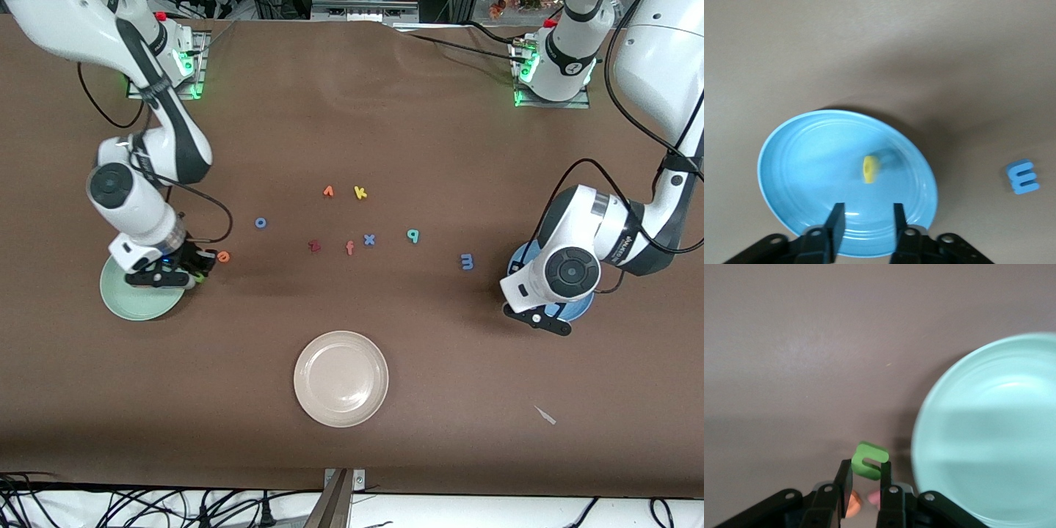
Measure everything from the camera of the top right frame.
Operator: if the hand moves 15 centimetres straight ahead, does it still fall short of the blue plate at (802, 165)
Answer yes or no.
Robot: no
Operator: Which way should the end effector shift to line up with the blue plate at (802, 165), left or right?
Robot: left
